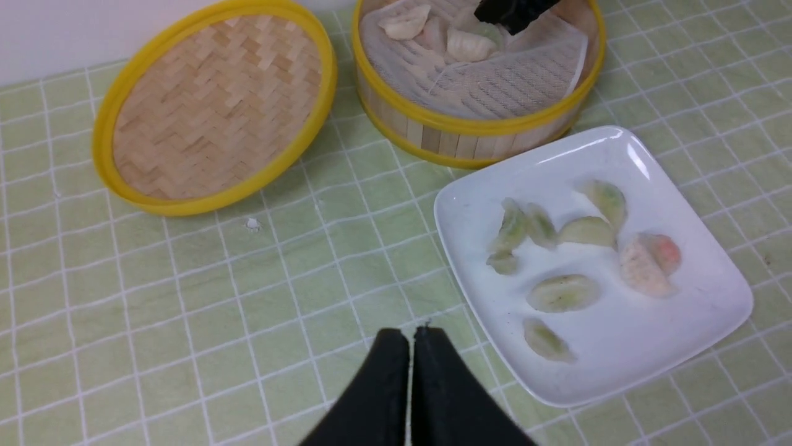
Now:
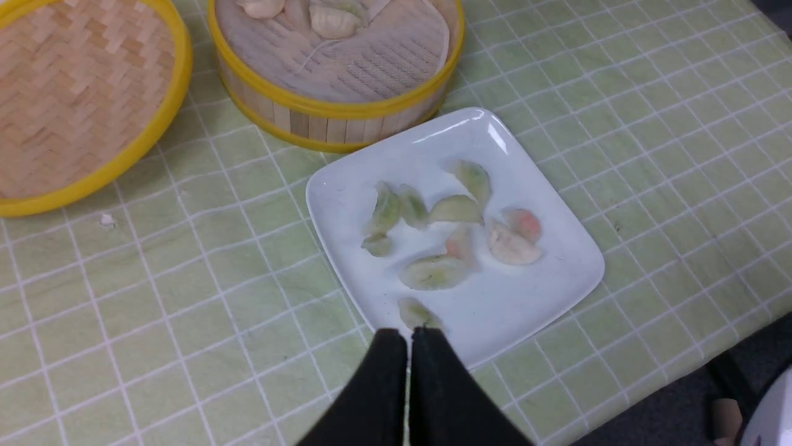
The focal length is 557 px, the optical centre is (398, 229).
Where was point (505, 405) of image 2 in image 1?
[632, 441]
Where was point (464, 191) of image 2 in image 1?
[596, 212]
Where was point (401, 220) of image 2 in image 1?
[527, 239]
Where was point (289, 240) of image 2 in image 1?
[415, 252]
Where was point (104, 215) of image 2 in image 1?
[250, 219]
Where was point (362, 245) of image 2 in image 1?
[488, 262]
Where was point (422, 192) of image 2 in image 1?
[550, 212]
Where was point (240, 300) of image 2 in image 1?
[367, 307]
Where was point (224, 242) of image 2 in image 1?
[354, 250]
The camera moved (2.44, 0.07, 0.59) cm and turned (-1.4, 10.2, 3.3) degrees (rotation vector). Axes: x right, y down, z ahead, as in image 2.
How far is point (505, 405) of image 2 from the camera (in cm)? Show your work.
Same point in image 1: (632, 441)
Lens distortion: small
Corrected for the turn = (632, 441) rotated by (1.4, -10.2, -3.3) degrees = (531, 404)
Parallax in x = 531 - 505 = 26 px
Pixels from centre = 531 - 398 = 133 px
Depth = (focal length * move right - pixels from centre * move ahead) / parallax = (557 * 2.44 - 133 * 0.59) / 26 = (1359.08 - 78.47) / 26 = 1280.61 / 26 = 49.3 cm
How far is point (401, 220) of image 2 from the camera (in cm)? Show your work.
Same point in image 1: (527, 239)
Lens distortion: small
Corrected for the turn = (527, 239) rotated by (1.4, -10.2, -3.3) degrees = (426, 221)
Parallax in x = 426 - 401 = 25 px
Pixels from centre = 426 - 398 = 28 px
Depth = (focal length * move right - pixels from centre * move ahead) / parallax = (557 * 2.44 - 28 * 0.59) / 25 = (1359.08 - 16.52) / 25 = 1342.56 / 25 = 53.7 cm
